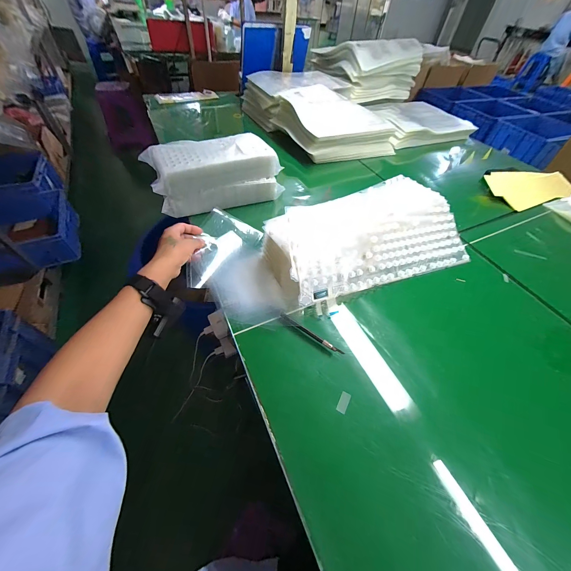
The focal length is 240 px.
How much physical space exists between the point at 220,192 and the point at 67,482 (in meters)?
0.56

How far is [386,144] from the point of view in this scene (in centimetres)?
84.6

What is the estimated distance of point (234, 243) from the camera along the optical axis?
20.17 inches

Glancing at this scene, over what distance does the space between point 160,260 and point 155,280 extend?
3.5 centimetres

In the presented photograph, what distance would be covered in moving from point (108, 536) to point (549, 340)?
3.817ft

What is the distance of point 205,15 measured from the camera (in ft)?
4.83

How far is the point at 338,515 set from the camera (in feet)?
1.00

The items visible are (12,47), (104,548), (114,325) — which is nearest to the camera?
(104,548)

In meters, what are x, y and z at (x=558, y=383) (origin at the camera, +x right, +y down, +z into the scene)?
(0.903, 0.325, 0.805)

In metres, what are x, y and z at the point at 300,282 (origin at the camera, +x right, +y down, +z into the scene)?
(0.026, -0.005, 0.414)

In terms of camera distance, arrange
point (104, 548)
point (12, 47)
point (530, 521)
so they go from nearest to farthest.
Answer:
point (104, 548), point (530, 521), point (12, 47)

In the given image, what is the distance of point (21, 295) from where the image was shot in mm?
1106

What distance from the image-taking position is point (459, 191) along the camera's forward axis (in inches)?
31.78

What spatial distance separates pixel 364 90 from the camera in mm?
1000

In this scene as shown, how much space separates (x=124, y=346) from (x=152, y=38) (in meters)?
2.26

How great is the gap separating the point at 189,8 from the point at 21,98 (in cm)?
128.3

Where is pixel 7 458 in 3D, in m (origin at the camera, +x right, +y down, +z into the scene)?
(-0.195, 0.121, 0.171)

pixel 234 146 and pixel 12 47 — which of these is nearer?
pixel 234 146

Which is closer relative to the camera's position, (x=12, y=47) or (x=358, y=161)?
(x=358, y=161)

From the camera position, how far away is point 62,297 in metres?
1.54

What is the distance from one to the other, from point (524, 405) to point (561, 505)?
314mm

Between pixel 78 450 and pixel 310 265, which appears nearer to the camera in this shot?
pixel 78 450

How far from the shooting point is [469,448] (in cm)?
112.2
